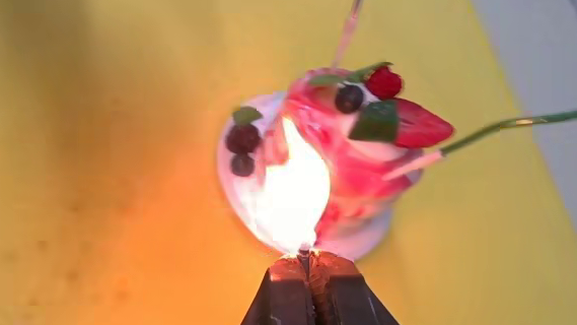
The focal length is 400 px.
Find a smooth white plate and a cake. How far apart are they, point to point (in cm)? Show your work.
Smooth white plate: pixel (370, 235), depth ~ 24.6 cm
Cake: pixel (339, 153), depth ~ 20.0 cm
Difference across the image ~ 5.0 cm
Depth difference = 24.6 - 20.0 = 4.6 cm
Distance = sqrt(difference across the image**2 + depth difference**2) = sqrt(5.0**2 + 4.6**2) = 6.8 cm
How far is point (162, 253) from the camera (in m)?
0.209
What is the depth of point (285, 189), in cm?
21.8
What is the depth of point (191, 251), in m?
0.216
